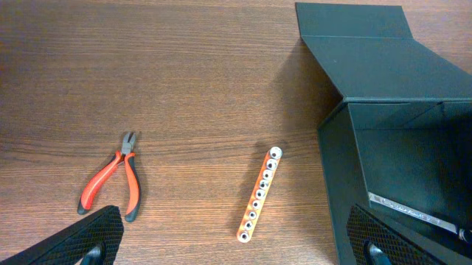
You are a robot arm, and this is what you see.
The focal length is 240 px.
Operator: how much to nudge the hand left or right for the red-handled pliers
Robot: Left 13.8 centimeters.
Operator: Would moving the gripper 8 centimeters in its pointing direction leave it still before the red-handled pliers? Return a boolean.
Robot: True
